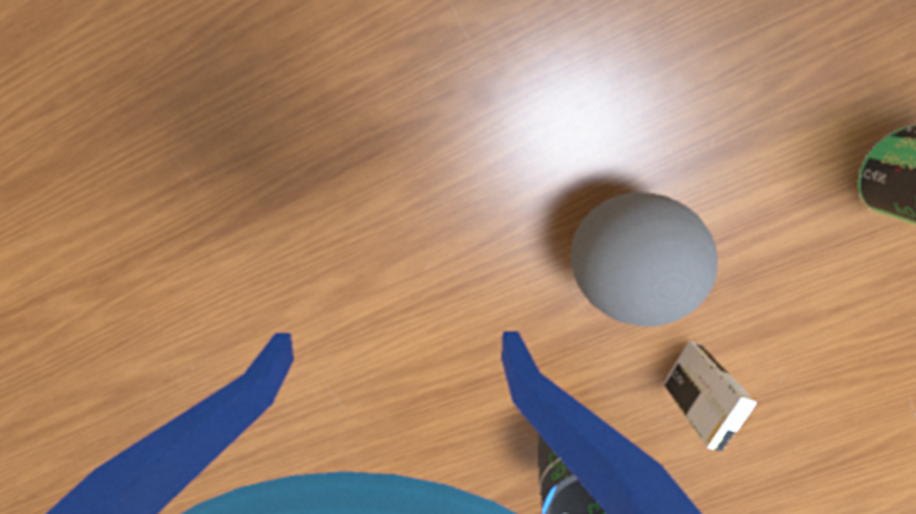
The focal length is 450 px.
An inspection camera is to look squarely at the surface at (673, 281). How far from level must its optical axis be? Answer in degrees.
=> 83 deg.
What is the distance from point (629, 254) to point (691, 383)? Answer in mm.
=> 135 mm.
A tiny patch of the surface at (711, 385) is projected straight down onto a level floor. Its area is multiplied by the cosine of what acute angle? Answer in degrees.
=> 90 deg.
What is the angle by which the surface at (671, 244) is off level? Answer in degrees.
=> 35 deg.
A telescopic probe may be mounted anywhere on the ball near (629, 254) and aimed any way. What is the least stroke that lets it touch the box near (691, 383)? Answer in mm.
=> 59 mm.
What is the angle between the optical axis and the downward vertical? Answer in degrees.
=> 24 deg.
